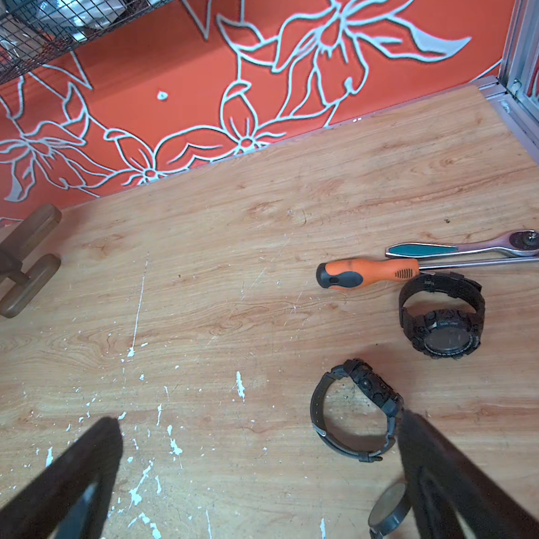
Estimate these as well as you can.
To keep a napkin apart from the black watch, which side of the photo, right or left, should it be placed on?
=> left
To centre the black watch, which direction would be productive to pan, left or right?
=> right
